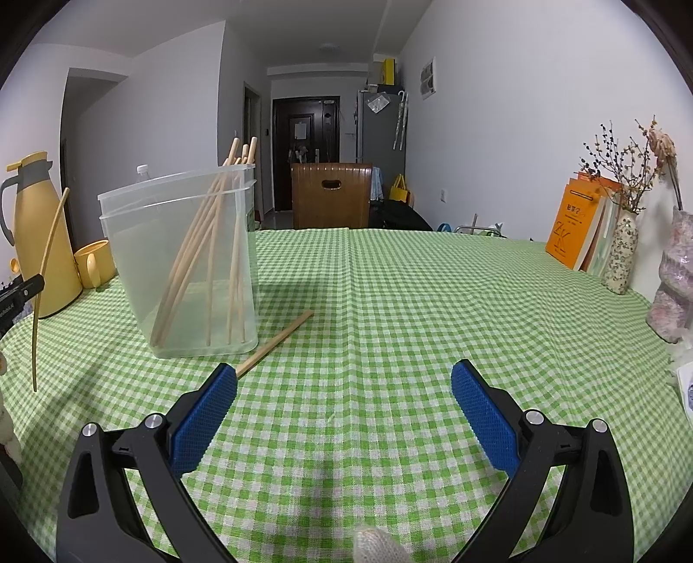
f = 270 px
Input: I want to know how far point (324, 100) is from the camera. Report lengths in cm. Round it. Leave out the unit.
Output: 382
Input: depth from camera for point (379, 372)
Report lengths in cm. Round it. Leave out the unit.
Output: 24
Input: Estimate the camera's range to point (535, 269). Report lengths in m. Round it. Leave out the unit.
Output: 0.47
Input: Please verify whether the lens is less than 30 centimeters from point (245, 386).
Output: Yes.
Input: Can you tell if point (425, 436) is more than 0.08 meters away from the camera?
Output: Yes.
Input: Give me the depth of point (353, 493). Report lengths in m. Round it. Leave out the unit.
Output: 0.13
